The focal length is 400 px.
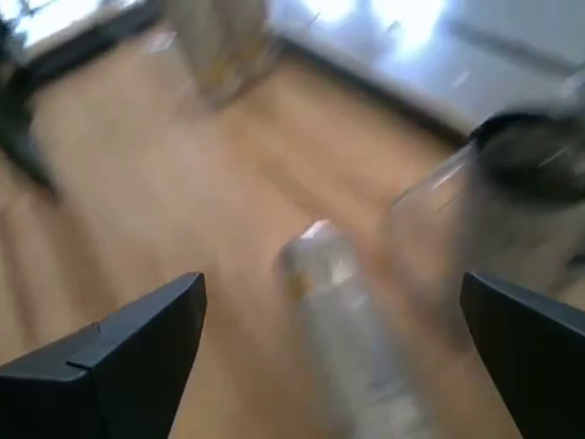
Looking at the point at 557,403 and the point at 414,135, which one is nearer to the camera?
the point at 557,403

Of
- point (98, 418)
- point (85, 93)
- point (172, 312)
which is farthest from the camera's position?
point (85, 93)

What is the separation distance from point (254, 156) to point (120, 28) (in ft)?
1.330

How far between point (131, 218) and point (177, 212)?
2.03 inches

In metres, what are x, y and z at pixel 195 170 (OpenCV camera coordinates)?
(-0.104, -0.053, 0.431)

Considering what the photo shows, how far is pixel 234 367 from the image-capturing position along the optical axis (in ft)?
0.975

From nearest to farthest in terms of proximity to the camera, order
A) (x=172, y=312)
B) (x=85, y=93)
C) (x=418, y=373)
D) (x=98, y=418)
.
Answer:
1. (x=98, y=418)
2. (x=172, y=312)
3. (x=418, y=373)
4. (x=85, y=93)

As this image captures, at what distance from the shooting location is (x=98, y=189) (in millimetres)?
447

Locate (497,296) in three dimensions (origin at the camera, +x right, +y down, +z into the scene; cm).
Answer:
(4.6, 1.8, 8.8)

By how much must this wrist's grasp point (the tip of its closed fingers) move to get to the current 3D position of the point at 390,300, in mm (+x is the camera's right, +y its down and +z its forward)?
(62, 44, 193)

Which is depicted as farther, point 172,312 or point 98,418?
point 172,312

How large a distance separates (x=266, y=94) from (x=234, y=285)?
0.254 m

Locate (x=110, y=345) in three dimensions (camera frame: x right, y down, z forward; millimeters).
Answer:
(-30, 21, 66)

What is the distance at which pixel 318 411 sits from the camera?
0.268 meters

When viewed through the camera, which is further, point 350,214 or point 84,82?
point 84,82

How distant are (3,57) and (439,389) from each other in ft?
1.115

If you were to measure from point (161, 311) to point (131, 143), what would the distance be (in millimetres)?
451

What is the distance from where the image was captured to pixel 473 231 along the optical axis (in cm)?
18.1

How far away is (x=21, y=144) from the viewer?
0.236 metres

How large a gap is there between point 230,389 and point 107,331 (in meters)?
0.241

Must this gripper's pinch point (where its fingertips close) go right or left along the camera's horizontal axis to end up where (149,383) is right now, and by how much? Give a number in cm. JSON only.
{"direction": "left", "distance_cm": 4.0}

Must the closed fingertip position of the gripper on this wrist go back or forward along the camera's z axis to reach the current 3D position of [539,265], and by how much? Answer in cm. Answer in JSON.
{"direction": "forward", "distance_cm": 6.6}

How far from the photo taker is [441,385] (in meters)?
0.260

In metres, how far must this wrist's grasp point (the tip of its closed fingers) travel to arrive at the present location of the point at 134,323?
0.055

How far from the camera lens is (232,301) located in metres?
0.330

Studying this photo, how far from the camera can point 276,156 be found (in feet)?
1.370

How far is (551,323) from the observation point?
0.239 ft
